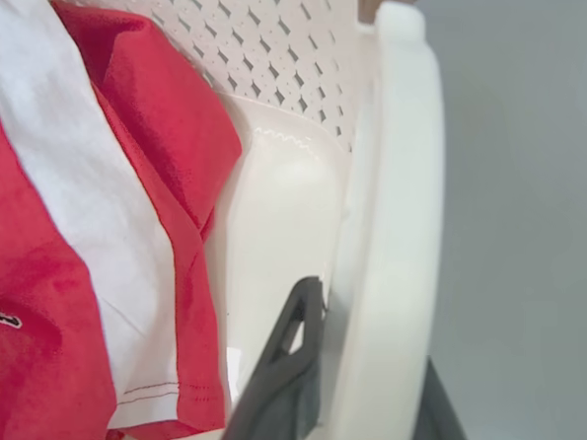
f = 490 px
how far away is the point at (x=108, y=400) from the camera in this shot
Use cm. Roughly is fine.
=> 16
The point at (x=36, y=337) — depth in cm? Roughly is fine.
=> 16
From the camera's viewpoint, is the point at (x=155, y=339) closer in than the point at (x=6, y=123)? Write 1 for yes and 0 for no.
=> 0
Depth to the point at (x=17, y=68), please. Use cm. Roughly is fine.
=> 15
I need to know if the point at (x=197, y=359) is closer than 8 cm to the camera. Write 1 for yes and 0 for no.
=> 0
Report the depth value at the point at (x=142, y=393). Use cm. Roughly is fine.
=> 18
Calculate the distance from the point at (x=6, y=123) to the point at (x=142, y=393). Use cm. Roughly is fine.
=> 10
